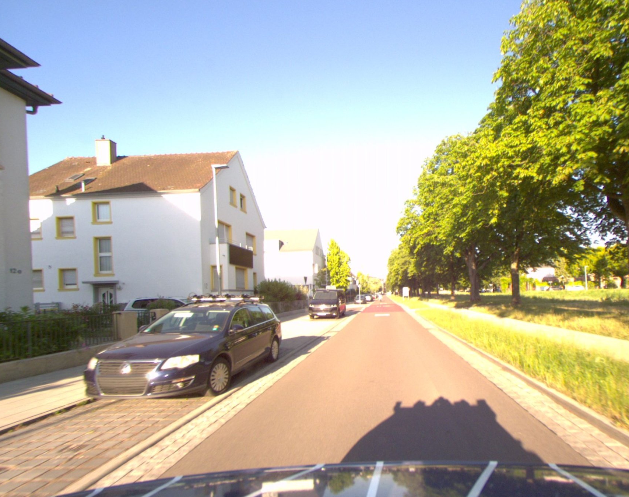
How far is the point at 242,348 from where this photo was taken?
21.2 ft

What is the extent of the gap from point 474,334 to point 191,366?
720cm

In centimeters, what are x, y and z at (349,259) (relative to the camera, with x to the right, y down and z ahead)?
(623, 188, 5706)

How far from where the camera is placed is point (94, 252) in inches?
846

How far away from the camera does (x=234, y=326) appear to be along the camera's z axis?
7.14 m

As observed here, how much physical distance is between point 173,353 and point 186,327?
115 cm

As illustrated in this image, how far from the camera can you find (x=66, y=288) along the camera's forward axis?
21793mm

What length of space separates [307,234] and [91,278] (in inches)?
1314

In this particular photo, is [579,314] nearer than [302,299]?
Yes

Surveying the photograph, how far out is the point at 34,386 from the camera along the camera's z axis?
24.0 ft

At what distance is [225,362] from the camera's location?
579 centimetres

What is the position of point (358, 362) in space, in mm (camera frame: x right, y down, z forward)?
(1091, 2773, 7861)

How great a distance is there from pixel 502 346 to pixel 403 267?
54.1 m

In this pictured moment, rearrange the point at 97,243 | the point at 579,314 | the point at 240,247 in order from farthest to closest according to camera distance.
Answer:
the point at 240,247
the point at 97,243
the point at 579,314

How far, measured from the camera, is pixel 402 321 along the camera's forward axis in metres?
14.5

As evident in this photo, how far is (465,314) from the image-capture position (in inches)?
514

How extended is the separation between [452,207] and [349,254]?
39.4 metres

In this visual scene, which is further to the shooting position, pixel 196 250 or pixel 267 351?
pixel 196 250

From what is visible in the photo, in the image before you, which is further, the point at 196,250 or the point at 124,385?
the point at 196,250

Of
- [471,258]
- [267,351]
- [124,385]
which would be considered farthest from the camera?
[471,258]

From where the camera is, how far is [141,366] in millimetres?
5013

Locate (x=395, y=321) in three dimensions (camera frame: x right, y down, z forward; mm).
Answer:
(3732, 3352, 14747)

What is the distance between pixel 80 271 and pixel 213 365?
63.0 ft
